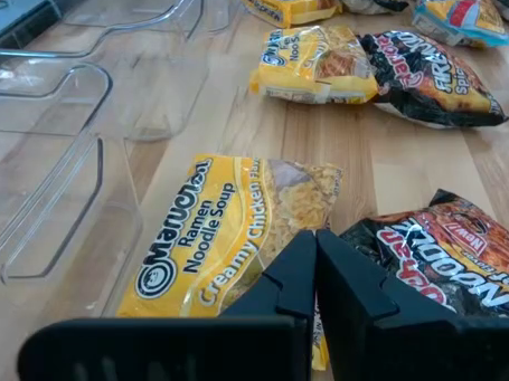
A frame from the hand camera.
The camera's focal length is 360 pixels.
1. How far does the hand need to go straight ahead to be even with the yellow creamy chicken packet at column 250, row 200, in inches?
4.5 in forward.
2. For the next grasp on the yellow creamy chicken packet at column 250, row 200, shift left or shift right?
Pretty sure it's left.
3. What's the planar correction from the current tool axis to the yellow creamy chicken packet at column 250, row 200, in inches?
It's 1.1 in left and 1.3 in down in the gripper's frame.
